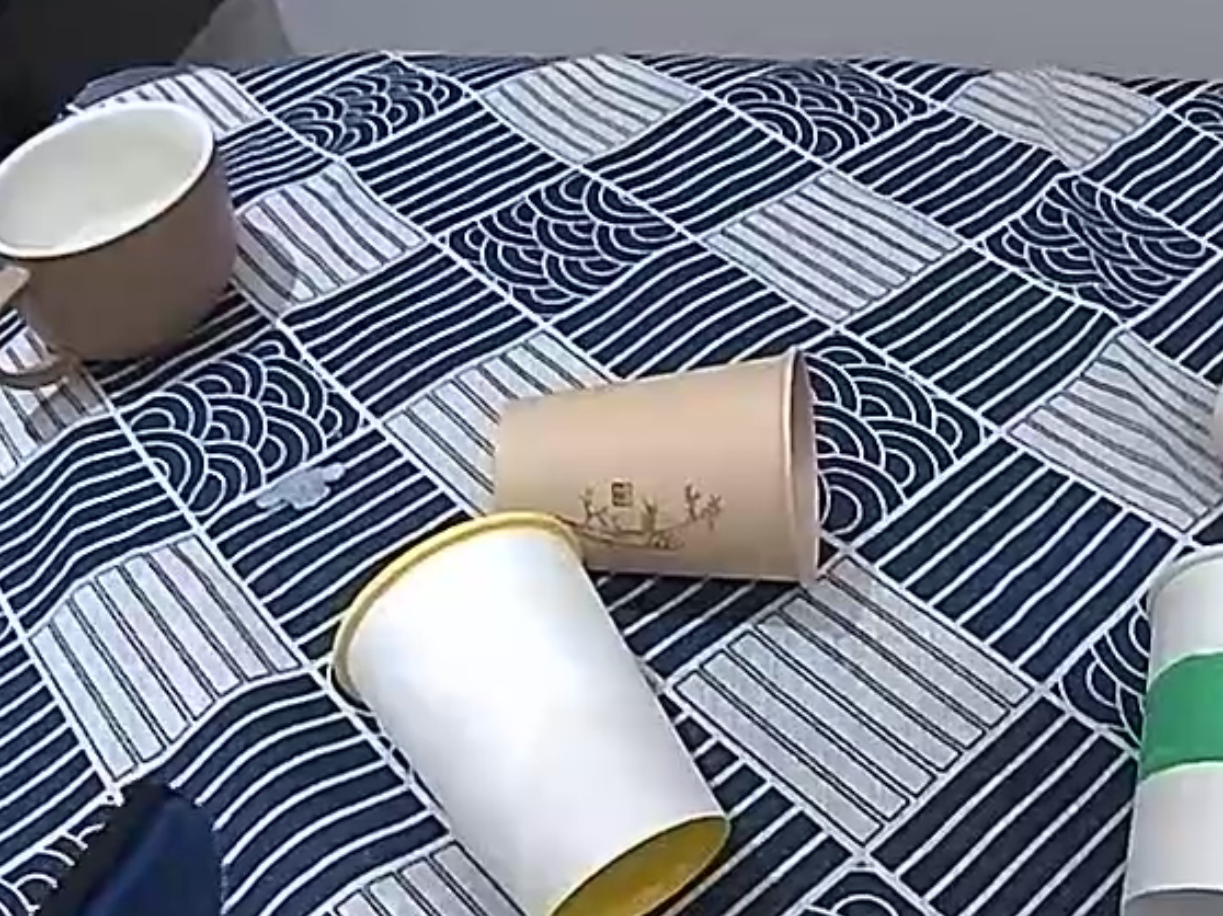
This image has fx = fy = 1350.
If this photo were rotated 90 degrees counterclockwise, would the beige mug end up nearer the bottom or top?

bottom

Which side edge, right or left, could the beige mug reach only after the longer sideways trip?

right

